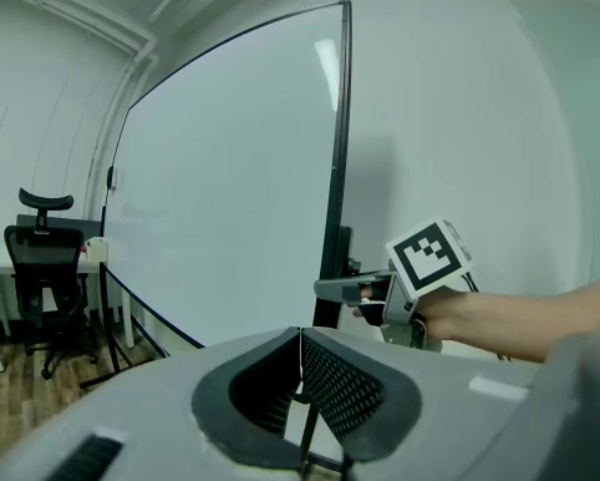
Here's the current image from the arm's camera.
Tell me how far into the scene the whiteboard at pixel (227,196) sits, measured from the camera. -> 14.0 inches
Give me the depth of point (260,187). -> 12.8 inches
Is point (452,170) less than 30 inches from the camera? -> yes
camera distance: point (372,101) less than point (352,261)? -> no
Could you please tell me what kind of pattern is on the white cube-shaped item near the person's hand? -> A black and white square marker
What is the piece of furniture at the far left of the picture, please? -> A black office chair
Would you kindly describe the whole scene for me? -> This is an indoor room with pale walls and a wood-look floor, where a large whiteboard stands in the middle. A black office chair sits by a desk on the left, and a person's arm reaches in from the right holding a grey device with a marker cube on it. The gripper's dark, textured jaws are visible at the bottom.
